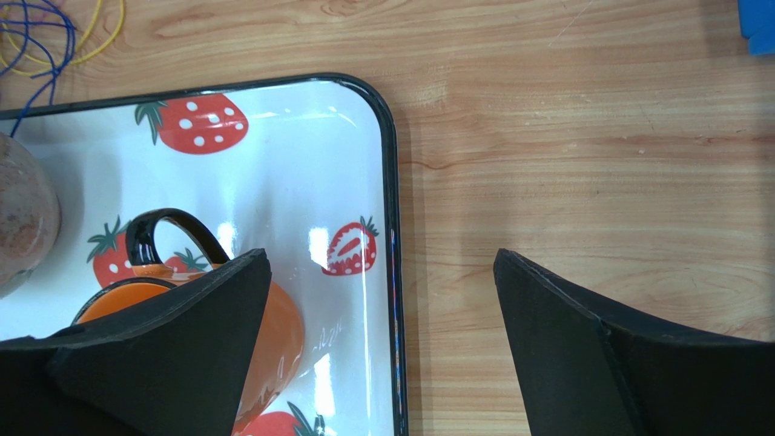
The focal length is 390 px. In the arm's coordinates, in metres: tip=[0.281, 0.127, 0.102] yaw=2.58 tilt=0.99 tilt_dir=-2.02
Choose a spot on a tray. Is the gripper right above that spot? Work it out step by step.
Tray: pixel (393, 182)
Where the gripper would land: (408, 258)
Offset right in the picture ≈ -0.006 m
Offset up in the picture ≈ 0.043 m
Picture right, in the arm's axes = (cos(yaw), sin(yaw)) = (cos(2.58), sin(2.58)) = (-0.846, 0.533)
Picture up, in the arm's axes = (-sin(yaw), cos(yaw)) = (-0.533, -0.846)
Move = offset right × picture right + offset up × picture up = -0.006 × (-0.846, 0.533) + 0.043 × (-0.533, -0.846) = (-0.018, -0.040) m
Goal = tip + move = (0.281, 0.127) + (-0.018, -0.040) = (0.263, 0.087) m
Length of the move = √((-0.018)² + (-0.040)²) = 0.044 m
Lined up (within 0.02 m)? 0.044 ≥ 0.02, so no
